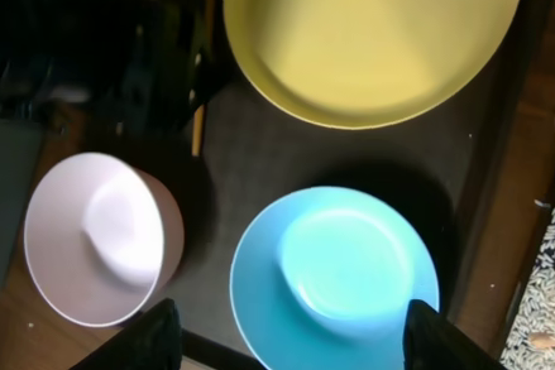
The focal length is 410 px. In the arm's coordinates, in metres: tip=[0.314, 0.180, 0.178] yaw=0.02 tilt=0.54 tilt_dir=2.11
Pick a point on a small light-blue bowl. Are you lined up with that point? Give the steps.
Small light-blue bowl: pixel (336, 291)
Spot straight below the gripper: (367, 251)
Error right in the image ≈ -0.021 m
Error up in the image ≈ -0.028 m
Image right, in the arm's axes = (cos(yaw), sin(yaw)) = (cos(0.02), sin(0.02)) = (1.000, 0.020)
Image up, in the arm's axes = (-sin(yaw), cos(yaw)) = (-0.020, 1.000)
Move = error right · image right + error up · image up = -0.021 · (1.000, 0.020) + (-0.028) · (-0.020, 1.000) = (-0.020, -0.028) m
Goal = tip + move = (0.314, 0.180) + (-0.020, -0.028) = (0.294, 0.152) m
Distance to move = √((-0.020)² + (-0.028)²) = 0.034 m
Lined up (within 0.02 m)? 0.034 ≥ 0.02, so no
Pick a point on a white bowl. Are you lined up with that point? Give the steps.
White bowl: pixel (103, 239)
Spot straight below the gripper: (367, 251)
Error right in the image ≈ -0.211 m
Error up in the image ≈ 0.000 m
Image right, in the arm's axes = (cos(yaw), sin(yaw)) = (cos(0.02), sin(0.02)) = (1.000, 0.020)
Image up, in the arm's axes = (-sin(yaw), cos(yaw)) = (-0.020, 1.000)
Move = error right · image right + error up · image up = -0.211 · (1.000, 0.020) + 0.000 · (-0.020, 1.000) = (-0.211, -0.004) m
Goal = tip + move = (0.314, 0.180) + (-0.211, -0.004) = (0.103, 0.176) m
Distance to move = √((-0.211)² + (-0.004)²) = 0.211 m
Lined up (within 0.02 m)? 0.211 ≥ 0.02, so no
